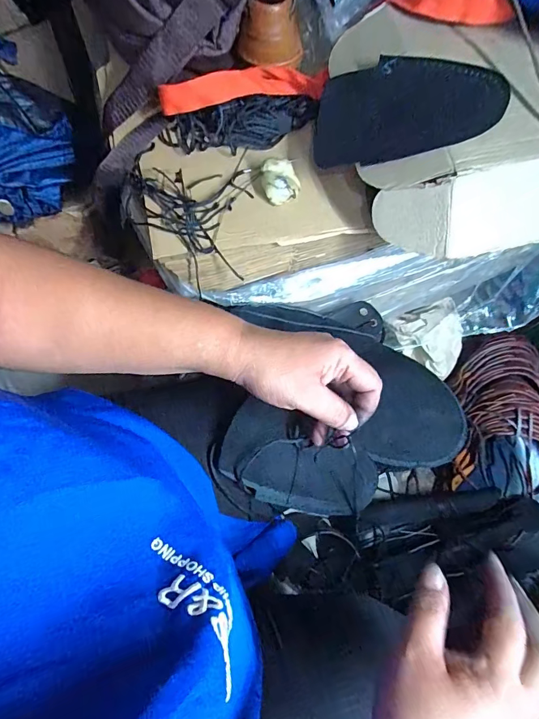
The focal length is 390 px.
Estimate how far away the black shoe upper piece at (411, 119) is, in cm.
34.0
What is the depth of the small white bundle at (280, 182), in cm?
38.1
